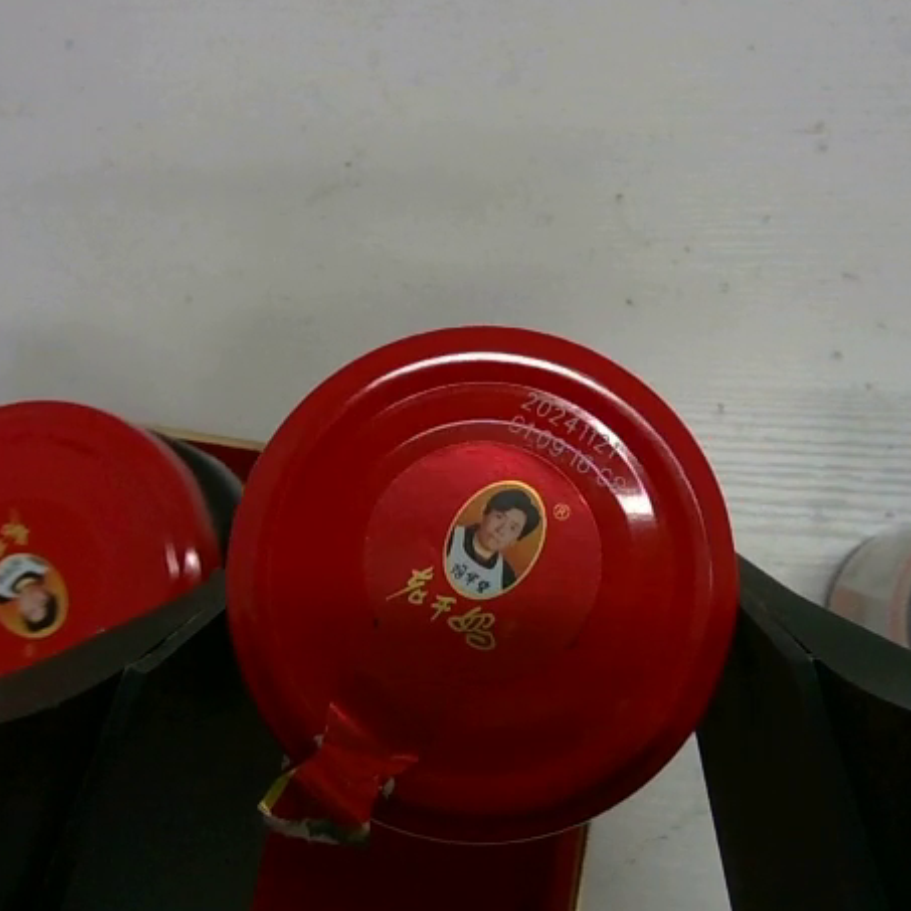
Operator: With the gripper opened to 1 in, will the red-capped jar seen at x=485, y=572 fit between the fingers? Yes or no?
Robot: no
Operator: Range to the red-capped jar seen at x=485, y=572 in inches?
Robot: approx. 3.9 in
